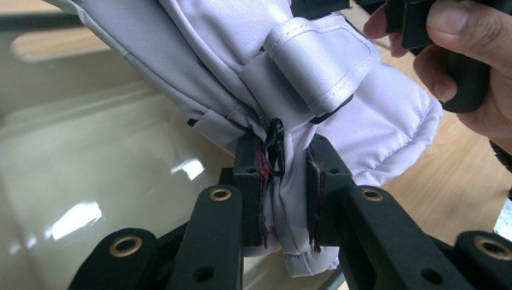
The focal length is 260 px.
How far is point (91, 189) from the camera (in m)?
0.216
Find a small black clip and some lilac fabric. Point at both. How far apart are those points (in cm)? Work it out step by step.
Small black clip: pixel (274, 141), depth ≈ 9.1 cm
Lilac fabric: pixel (248, 64), depth ≈ 9.2 cm
Difference in the image plane ≈ 2.9 cm
Depth difference = 9.2 - 9.1 = 0.1 cm
Straight-line distance = sqrt(difference in the image plane^2 + depth difference^2) = sqrt(2.9^2 + 0.1^2) = 2.9 cm
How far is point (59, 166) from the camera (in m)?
0.217
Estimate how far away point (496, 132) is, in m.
0.171
